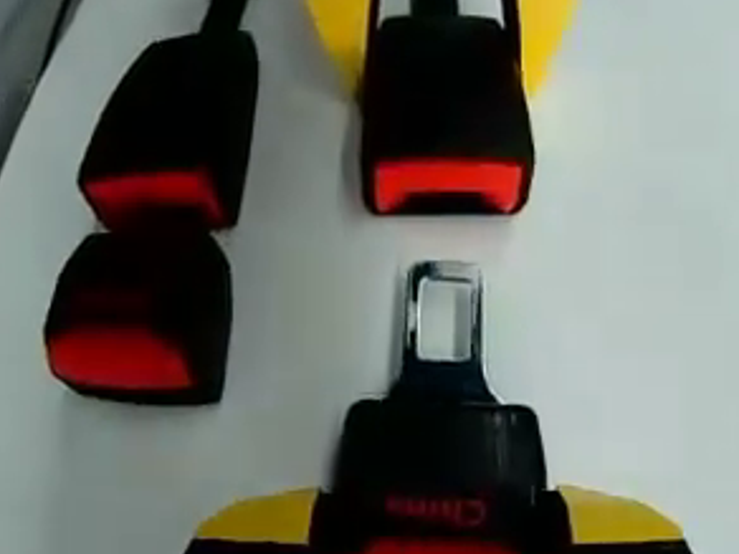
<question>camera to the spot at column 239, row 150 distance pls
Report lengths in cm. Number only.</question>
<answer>16.1</answer>
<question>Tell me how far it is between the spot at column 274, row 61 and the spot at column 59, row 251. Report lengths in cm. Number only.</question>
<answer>11.2</answer>
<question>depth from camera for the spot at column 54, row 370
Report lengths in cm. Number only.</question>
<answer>12.9</answer>
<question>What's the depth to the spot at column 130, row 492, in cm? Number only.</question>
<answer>14.0</answer>
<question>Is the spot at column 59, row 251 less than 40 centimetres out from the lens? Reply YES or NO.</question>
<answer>YES</answer>
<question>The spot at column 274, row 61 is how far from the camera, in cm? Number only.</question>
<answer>20.4</answer>
